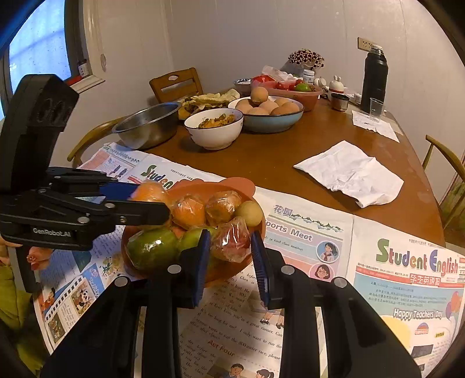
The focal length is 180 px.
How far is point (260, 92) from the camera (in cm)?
38.3
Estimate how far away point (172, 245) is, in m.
0.154
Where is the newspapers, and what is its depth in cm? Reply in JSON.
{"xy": [305, 235], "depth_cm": 18.3}
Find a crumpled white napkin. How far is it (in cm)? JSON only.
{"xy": [352, 173], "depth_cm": 24.3}
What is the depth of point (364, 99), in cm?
48.5
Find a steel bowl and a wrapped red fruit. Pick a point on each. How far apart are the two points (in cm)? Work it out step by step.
Steel bowl: pixel (147, 124), depth ≈ 32.1 cm
Wrapped red fruit: pixel (231, 240), depth ≈ 11.6 cm
Offset across the image ≈ 24.4 cm
Depth offset = 32.1 − 11.6 = 20.5 cm
Straight-line distance = √(offset across the image² + depth offset²) = √(24.4² + 20.5²) = 31.9 cm
